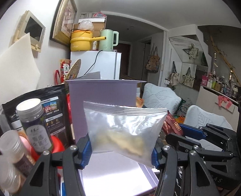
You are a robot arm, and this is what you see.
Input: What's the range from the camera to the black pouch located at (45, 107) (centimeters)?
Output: That's 21.7 centimeters.
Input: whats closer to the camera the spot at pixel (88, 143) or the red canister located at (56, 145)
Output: The spot at pixel (88, 143) is closer to the camera.
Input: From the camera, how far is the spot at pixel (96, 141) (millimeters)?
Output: Depth: 83 millimeters.
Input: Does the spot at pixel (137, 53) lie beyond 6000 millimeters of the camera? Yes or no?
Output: No.
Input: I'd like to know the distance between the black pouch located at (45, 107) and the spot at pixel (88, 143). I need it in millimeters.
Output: 231 millimeters or so.
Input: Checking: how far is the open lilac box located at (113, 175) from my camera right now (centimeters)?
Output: The depth is 24.9 centimeters.
